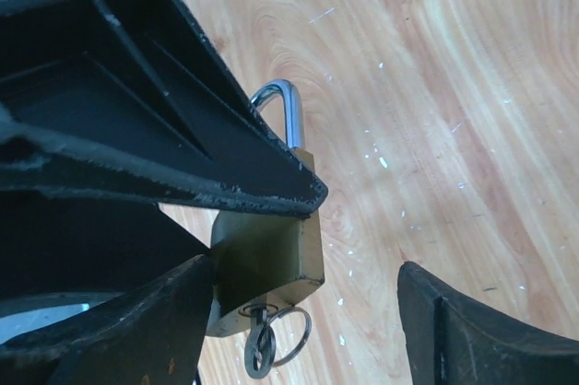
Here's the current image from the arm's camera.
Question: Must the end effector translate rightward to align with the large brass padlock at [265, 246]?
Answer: No

